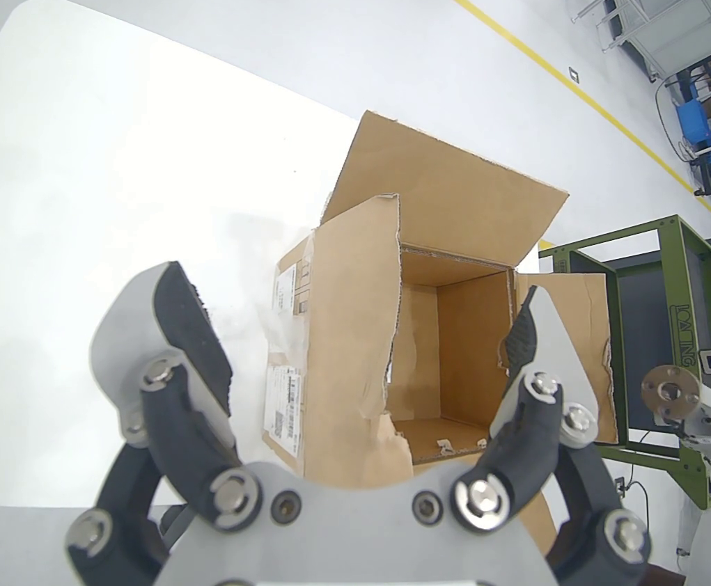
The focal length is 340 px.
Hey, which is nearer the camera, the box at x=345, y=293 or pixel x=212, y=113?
box at x=345, y=293

